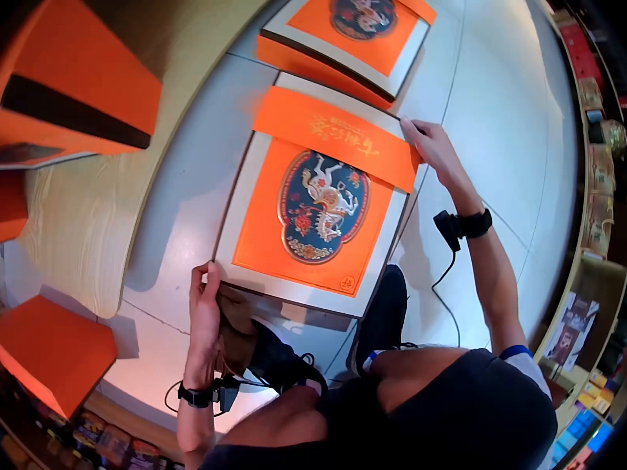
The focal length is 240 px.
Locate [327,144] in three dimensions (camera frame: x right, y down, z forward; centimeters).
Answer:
(2.1, -13.3, 33.8)

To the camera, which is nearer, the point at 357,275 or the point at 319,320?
the point at 357,275

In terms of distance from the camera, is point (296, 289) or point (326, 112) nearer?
point (326, 112)

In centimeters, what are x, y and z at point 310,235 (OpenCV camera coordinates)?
(-0.4, 0.1, 36.1)

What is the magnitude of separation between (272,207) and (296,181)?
0.167 ft

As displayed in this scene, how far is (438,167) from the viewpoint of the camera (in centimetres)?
33.0

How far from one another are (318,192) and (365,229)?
0.314 ft

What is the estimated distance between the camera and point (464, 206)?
325 millimetres

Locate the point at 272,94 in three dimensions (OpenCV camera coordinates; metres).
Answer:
(-0.059, -0.212, 0.315)

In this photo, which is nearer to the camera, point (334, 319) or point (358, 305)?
point (358, 305)

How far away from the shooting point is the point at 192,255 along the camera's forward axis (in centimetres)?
42.2

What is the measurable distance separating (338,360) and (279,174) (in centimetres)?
45.2

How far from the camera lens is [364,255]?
1.262ft

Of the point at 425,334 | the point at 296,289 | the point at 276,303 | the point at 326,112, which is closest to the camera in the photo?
the point at 326,112

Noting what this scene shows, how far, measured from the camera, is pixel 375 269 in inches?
15.32

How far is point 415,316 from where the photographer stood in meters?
0.559

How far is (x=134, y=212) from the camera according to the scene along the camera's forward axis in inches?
11.65

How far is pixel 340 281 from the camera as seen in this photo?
1.256ft

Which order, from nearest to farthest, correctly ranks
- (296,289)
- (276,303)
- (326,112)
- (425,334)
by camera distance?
(326,112) < (296,289) < (276,303) < (425,334)

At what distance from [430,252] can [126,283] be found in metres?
0.717

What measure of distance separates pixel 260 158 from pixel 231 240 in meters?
0.127

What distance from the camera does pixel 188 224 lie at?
1.375 feet

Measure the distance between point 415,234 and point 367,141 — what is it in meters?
0.266
